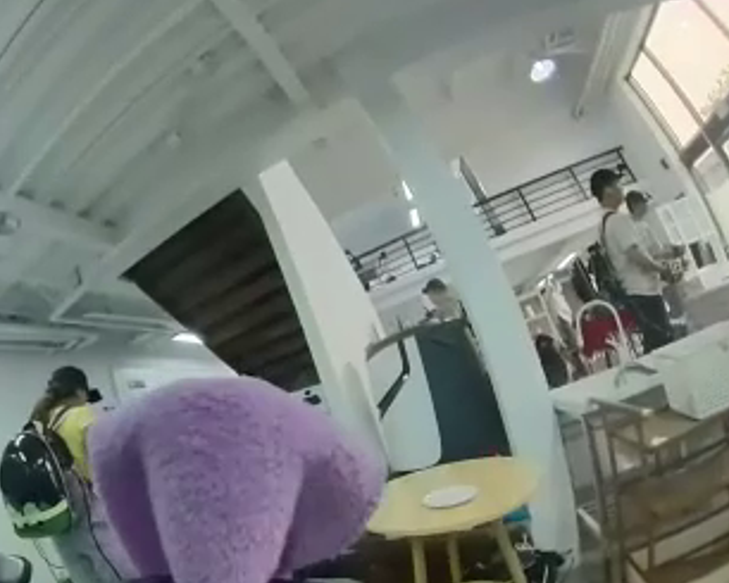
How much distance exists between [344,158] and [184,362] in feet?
10.70

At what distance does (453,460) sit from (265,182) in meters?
2.07

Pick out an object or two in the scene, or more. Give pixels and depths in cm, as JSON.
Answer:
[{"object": "cloth", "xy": [222, 512], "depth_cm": 7.8}]

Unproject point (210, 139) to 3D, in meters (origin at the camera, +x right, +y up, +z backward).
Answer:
(-0.870, 0.994, -2.159)

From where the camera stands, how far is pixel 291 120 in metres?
2.06

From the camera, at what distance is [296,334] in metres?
3.42

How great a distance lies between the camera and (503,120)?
4.87m

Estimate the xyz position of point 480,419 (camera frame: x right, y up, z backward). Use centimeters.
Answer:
(65.8, -65.8, -199.0)

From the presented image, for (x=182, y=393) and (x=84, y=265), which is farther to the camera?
(x=84, y=265)

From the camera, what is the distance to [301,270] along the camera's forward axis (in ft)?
7.37

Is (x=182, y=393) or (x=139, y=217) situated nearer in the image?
(x=182, y=393)

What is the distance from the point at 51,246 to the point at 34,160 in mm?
940

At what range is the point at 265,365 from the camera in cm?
365.9

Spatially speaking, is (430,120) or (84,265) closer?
(84,265)

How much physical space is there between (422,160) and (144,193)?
1745 mm

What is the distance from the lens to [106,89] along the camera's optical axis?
150.7cm

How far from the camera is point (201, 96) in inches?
74.41

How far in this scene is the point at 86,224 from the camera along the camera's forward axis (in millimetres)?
2058
